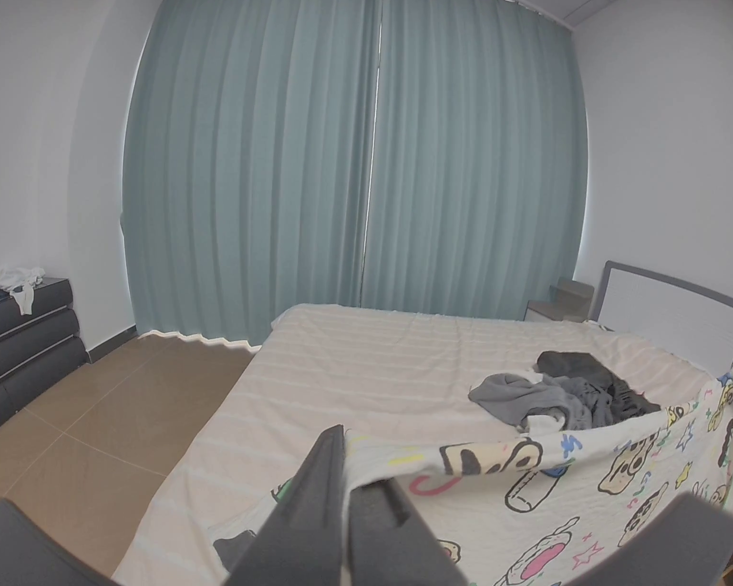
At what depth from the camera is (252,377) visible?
0.600 m

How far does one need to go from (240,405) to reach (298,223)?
3.639 feet

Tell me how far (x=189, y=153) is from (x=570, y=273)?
111.85 inches

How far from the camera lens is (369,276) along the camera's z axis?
57.89 inches

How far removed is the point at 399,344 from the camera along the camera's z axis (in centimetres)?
89.0

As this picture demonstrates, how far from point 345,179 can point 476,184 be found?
805 mm

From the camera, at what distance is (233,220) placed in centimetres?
133.8

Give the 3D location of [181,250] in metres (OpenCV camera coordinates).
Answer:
(-1.190, -0.289, 1.334)

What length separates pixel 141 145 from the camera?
1.085 m

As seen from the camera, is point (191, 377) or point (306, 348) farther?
point (191, 377)

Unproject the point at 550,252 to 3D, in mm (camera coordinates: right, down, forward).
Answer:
(1385, -308, 1621)

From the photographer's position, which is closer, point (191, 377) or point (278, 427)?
point (278, 427)

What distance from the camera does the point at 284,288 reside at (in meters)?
1.457

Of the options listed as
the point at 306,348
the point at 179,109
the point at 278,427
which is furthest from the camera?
the point at 179,109

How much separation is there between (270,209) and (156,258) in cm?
88.5

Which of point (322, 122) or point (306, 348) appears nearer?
point (306, 348)

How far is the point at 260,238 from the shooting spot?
1380mm

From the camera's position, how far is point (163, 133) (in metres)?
1.103

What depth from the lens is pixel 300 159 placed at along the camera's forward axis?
4.195ft

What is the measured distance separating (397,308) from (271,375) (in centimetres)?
104.1

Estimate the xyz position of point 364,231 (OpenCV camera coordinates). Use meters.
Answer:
(-0.011, -0.353, 1.403)

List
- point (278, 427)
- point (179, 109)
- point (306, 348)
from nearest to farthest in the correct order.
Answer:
point (278, 427) < point (306, 348) < point (179, 109)

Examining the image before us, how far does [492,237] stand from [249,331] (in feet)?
5.644
